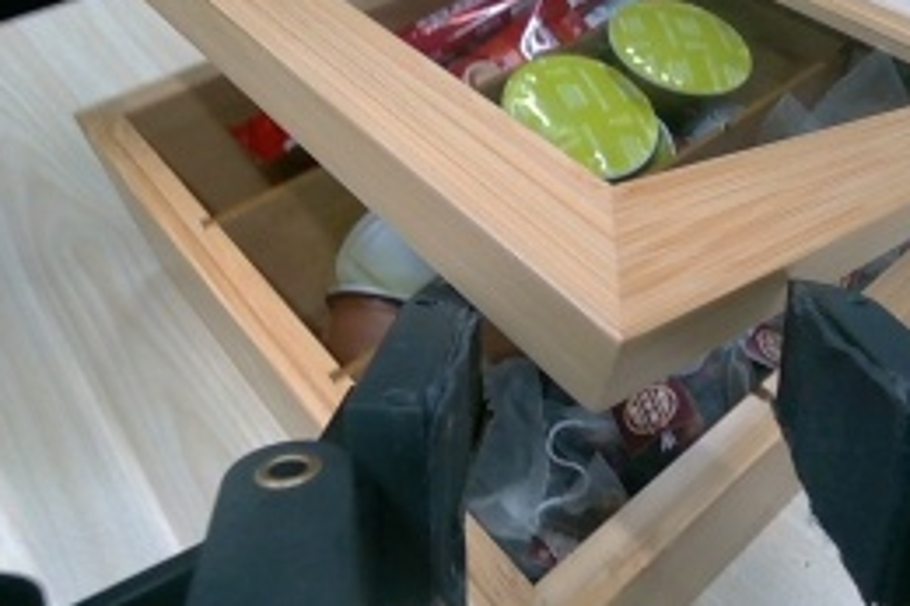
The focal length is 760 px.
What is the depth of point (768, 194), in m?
0.122
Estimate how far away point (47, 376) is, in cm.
26.7
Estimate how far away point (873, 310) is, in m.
0.090
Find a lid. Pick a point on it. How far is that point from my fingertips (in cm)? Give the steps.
Where the fingertips would meet: at (625, 331), depth ≈ 11.2 cm
Lid: at (677, 47), depth ≈ 26.9 cm
Forward = object depth − fingertip depth = 26.9 − 11.2 = 15.7 cm
Right of the fingertips ≈ 3.1 cm
Down from the fingertips ≈ -9.1 cm
Total distance = √(forward² + right² + down²) = √(15.7² + 3.1² + (-9.1)²) = 18.4 cm
